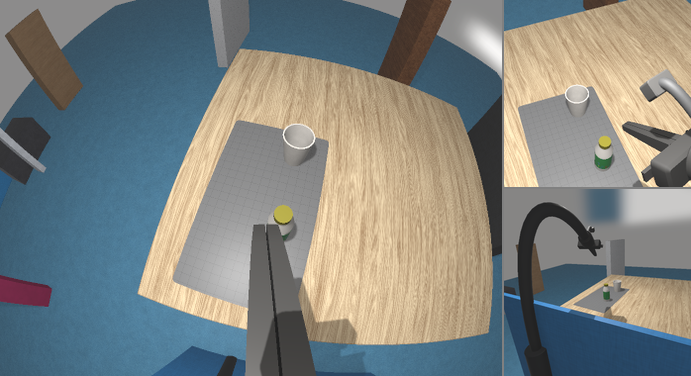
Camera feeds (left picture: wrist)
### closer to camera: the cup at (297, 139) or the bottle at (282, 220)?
I'd say the bottle.

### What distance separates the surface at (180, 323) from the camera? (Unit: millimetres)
998 mm.

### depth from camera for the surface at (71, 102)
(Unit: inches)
I'd estimate 72.7 in.

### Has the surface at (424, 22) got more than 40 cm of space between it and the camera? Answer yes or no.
yes

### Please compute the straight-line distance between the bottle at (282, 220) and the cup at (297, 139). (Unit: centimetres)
Roughly 24.2 cm.

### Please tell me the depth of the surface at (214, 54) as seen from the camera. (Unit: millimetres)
Somewhere near 1971 mm.

